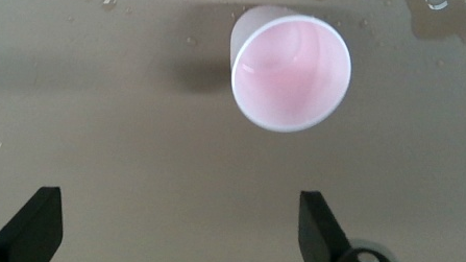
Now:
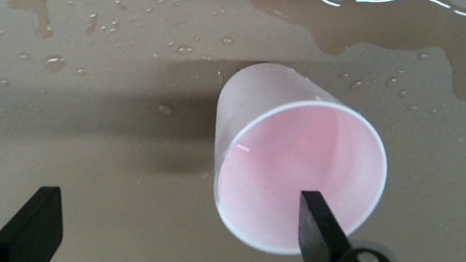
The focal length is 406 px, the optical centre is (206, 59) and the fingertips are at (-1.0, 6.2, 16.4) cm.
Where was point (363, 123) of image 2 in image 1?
[336, 37]
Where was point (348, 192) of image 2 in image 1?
[325, 92]
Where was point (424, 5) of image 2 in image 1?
out of view
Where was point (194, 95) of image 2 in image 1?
[213, 30]
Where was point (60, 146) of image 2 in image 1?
[111, 70]
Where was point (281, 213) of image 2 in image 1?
[279, 110]
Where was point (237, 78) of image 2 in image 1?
[246, 16]
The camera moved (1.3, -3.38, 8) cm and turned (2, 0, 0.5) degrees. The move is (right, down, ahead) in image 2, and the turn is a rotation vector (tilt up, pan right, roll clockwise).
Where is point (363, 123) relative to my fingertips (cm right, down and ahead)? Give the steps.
In image 1: (336, 37)
Lens distortion: small
With the camera's turn undone = (336, 37) rotated by (-2, 0, -0.5) degrees = (336, 50)
Disparity in y = 50 - 123 = -73 px
Pixels from centre = 50 - 59 = -9 px
Depth = (focal length * move down - pixels from centre * move ahead) / disparity = (406 * (-3.38) - (-9) * 8) / (-73) = (-1372.28 - (-72)) / (-73) = -1300.28 / (-73) = 17.8 cm
Right of the camera = (x - centre x) * depth / focal length = (363 - 206) * 17.8 / 406 = 6.9 cm
Down from the camera = (y - centre y) * depth / focal length = (123 - 59) * 17.8 / 406 = 2.8 cm
From the fingertips = (right, down, depth) - fingertips = (6.9, 2.8, 17.8) - (-1.0, 6.2, 16.4) = (7.9, -3.4, 1.4) cm
Between the fingers? no
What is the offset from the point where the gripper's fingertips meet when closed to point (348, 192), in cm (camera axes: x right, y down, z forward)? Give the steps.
In image 1: (325, 92)
Lens distortion: small
With the camera's turn undone = (325, 92) rotated by (-2, 0, -0.5) degrees = (326, 105)
Disparity in y = 105 - 192 = -87 px
Pixels from centre = 105 - 59 = 46 px
Depth = (focal length * move down - pixels from centre * move ahead) / disparity = (406 * (-3.38) - 46 * 8) / (-87) = (-1372.28 - 368) / (-87) = -1740.28 / (-87) = 20.0 cm
Right of the camera = (x - centre x) * depth / focal length = (348 - 206) * 20.0 / 406 = 7.0 cm
Down from the camera = (y - centre y) * depth / focal length = (192 - 59) * 20.0 / 406 = 6.6 cm
From the fingertips = (right, down, depth) - fingertips = (7.0, 6.6, 20.0) - (-1.0, 6.2, 16.4) = (8.0, 0.4, 3.6) cm
Between the fingers? no
